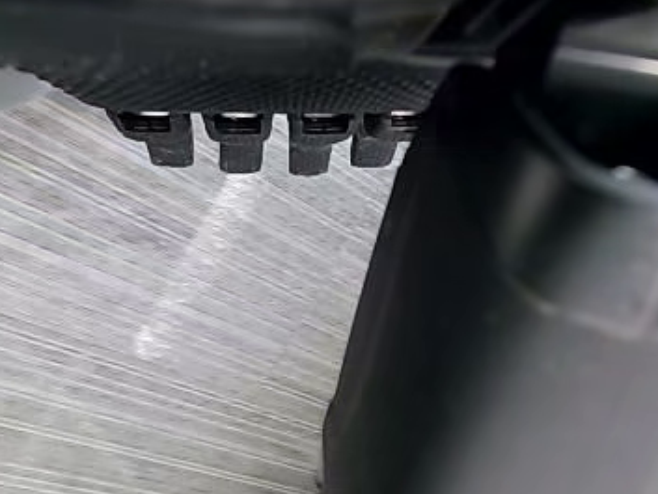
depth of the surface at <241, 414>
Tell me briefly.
About 89.3 centimeters.
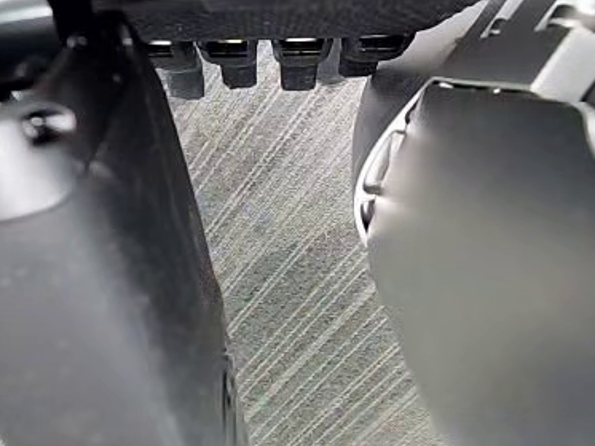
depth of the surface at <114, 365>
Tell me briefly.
About 6.0 centimeters.
